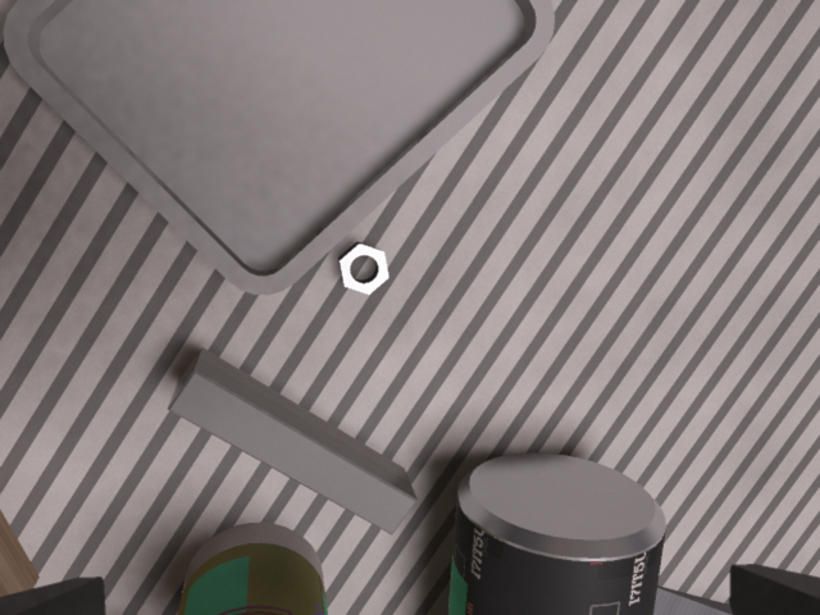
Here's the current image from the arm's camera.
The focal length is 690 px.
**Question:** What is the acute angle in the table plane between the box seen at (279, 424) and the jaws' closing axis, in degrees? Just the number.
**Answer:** 37

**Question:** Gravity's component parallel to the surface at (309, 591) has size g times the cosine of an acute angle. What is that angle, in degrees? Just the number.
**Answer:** 0

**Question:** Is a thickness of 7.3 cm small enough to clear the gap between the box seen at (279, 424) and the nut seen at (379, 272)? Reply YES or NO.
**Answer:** NO

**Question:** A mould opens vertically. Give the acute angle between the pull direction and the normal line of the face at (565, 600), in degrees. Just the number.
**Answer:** 19

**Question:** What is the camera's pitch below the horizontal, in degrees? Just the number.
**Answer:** 73

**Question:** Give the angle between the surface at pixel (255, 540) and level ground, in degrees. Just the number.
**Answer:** 89

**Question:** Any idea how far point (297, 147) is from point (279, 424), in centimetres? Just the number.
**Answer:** 9.6

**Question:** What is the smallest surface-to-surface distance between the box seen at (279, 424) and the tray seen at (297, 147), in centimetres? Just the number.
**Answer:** 2.8

